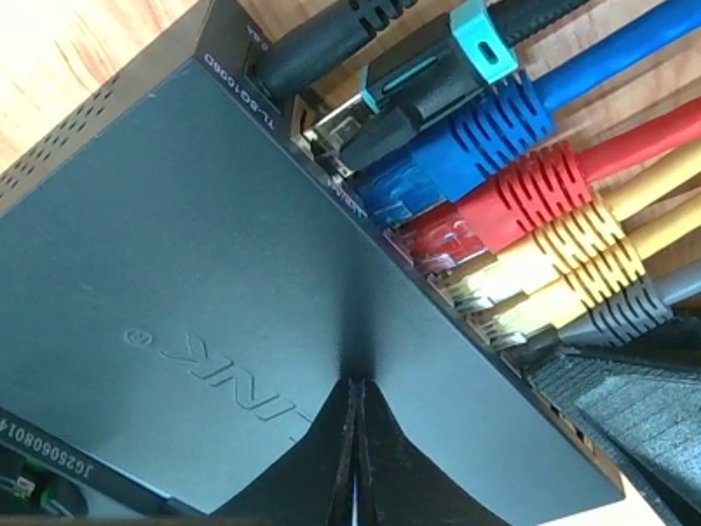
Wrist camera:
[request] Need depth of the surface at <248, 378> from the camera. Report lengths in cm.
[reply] 14.0 cm or so.
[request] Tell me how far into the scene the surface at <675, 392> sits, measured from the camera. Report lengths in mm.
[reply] Maybe 137 mm.
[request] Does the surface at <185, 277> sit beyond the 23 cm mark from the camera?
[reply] no
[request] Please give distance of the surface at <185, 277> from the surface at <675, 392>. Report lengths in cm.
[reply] Approximately 10.0 cm.
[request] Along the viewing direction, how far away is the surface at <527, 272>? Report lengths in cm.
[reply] The depth is 13.0 cm.
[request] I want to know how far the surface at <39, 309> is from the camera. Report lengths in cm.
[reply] It's 12.9 cm away.
